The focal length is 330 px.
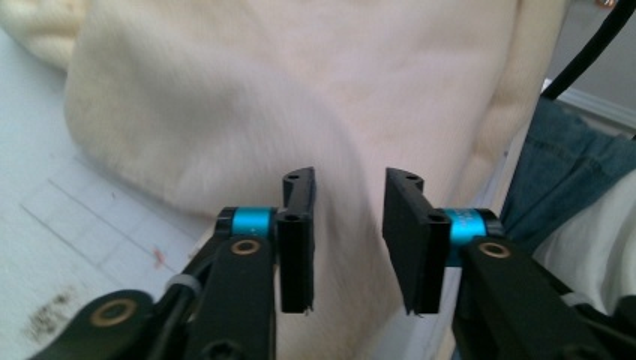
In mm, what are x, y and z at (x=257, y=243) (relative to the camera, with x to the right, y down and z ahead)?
(-13, 14, 71)

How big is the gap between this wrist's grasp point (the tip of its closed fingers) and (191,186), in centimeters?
9.5

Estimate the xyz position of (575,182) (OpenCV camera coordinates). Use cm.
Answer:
(23.1, 0.2, 29.1)

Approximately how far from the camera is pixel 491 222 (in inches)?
3.10

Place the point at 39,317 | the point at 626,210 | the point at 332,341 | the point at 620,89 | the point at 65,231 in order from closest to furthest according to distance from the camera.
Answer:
1. the point at 332,341
2. the point at 39,317
3. the point at 65,231
4. the point at 626,210
5. the point at 620,89

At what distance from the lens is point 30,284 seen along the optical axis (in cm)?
16.9

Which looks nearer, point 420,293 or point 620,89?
point 420,293

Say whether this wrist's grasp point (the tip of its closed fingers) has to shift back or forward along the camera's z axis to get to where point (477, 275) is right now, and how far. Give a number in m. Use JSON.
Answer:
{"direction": "back", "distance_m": 0.050}

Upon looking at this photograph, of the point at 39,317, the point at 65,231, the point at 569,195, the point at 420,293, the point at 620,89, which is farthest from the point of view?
the point at 620,89

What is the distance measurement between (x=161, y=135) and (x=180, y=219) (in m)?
0.050

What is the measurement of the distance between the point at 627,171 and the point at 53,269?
0.431m

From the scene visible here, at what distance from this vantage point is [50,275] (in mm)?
171

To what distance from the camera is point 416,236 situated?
0.260 ft

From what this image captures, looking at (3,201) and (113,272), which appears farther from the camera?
(3,201)

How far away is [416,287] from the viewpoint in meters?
0.079

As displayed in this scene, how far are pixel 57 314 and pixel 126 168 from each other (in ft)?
0.263

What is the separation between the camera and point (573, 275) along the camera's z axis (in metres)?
0.213

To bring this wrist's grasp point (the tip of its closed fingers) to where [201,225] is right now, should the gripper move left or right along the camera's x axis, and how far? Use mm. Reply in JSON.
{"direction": "left", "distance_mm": 76}

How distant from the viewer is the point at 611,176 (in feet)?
0.929

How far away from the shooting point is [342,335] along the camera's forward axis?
126mm

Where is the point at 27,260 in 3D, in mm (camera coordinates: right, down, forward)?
(-158, 44, 176)

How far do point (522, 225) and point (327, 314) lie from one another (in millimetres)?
241

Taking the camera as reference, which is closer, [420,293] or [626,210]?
[420,293]

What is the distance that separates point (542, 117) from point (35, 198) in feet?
1.390

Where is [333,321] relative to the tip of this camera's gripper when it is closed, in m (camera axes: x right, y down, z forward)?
(-0.004, 0.048, 0.013)

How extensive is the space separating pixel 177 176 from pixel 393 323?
0.441 ft

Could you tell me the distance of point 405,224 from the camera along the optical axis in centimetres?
8.7
